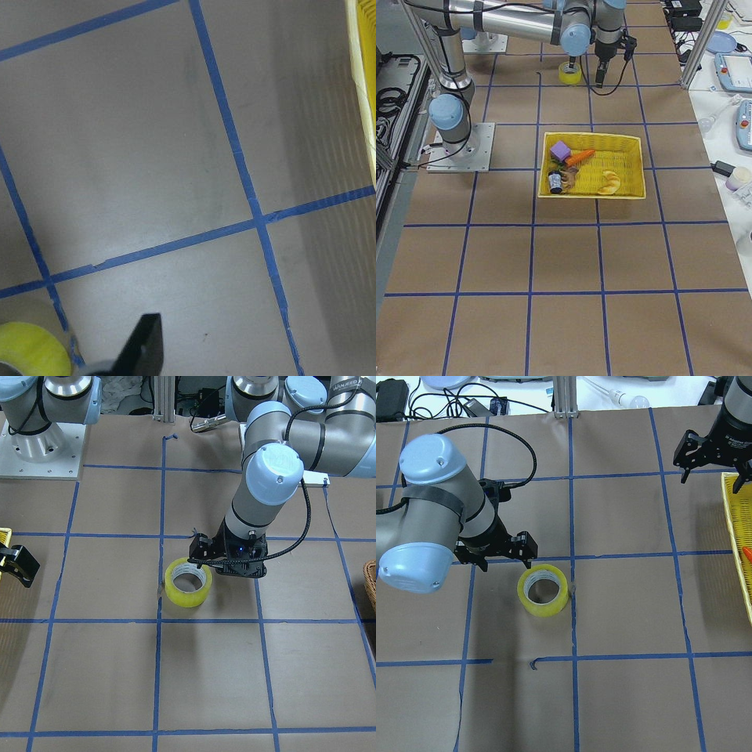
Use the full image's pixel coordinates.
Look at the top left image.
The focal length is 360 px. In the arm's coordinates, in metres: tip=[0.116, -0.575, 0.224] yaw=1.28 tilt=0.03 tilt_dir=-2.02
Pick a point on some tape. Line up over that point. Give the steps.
Tape: at (26, 348)
Spot straight below the gripper: (263, 223)
Error right in the image ≈ -0.249 m
Error up in the image ≈ -0.125 m
Image right, in the arm's axes = (cos(yaw), sin(yaw)) = (cos(1.28), sin(1.28)) = (0.287, 0.958)
Image up, in the arm's axes = (-sin(yaw), cos(yaw)) = (-0.958, 0.287)
Move = error right · image right + error up · image up = -0.249 · (0.287, 0.958) + (-0.125) · (-0.958, 0.287) = (0.048, -0.274) m
Goal = tip + move = (0.116, -0.575) + (0.048, -0.274) = (0.164, -0.849) m
Length of the move = √(0.048² + (-0.274)²) = 0.278 m
Lined up to begin with (within 0.02 m)? 0.278 ≥ 0.02, so no
